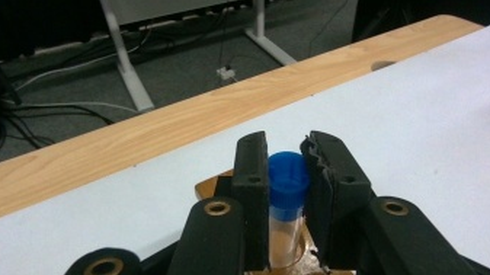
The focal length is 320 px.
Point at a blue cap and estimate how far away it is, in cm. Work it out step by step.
Position in the image: (288, 175)
Opposite edges: (289, 152), (289, 220)
Size in pixels = 220 - 152 = 68 px
Actual size ~ 2.1 cm
Distance = focal length * actual size / size in pixels = 320 * 2.1 / 68 = 9.9 cm
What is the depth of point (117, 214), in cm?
24.2
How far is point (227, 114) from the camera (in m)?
0.36
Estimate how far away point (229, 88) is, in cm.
40.4
